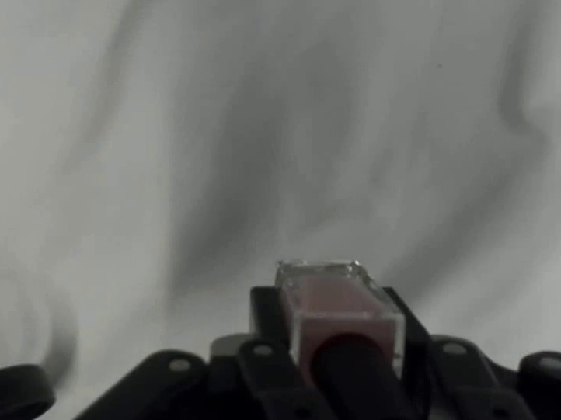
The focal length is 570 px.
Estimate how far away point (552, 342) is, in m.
0.256
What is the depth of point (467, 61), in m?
0.219
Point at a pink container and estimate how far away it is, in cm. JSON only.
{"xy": [339, 304], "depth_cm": 14.6}
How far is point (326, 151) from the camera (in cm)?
22.6
